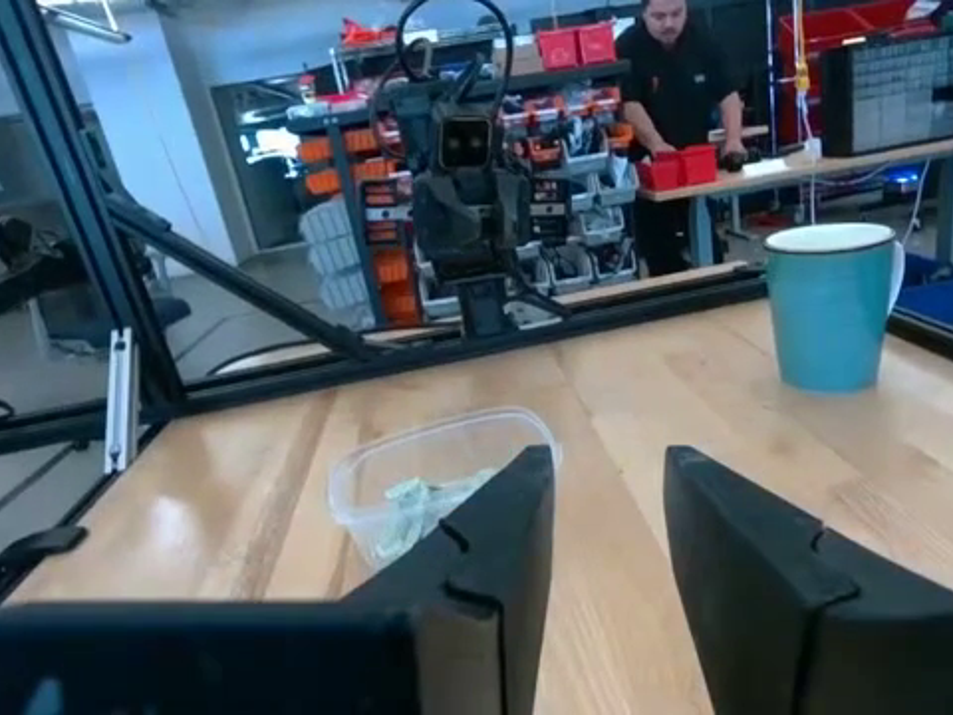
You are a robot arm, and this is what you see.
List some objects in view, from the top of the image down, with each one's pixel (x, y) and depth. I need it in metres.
red bin: [596, 42]; 2.104 m
red bin: [558, 48]; 2.078 m
orange storage bin: [620, 138]; 2.170 m
orange storage bin: [316, 149]; 2.487 m
red bin: [697, 161]; 2.192 m
red bin: [664, 173]; 2.186 m
gray storage bin: [622, 189]; 2.160 m
gray storage bin: [600, 227]; 2.220 m
gray storage bin: [578, 257]; 2.259 m
gray storage bin: [626, 271]; 2.323 m
teal mug: [832, 288]; 0.475 m
clear plastic container: [390, 493]; 0.456 m

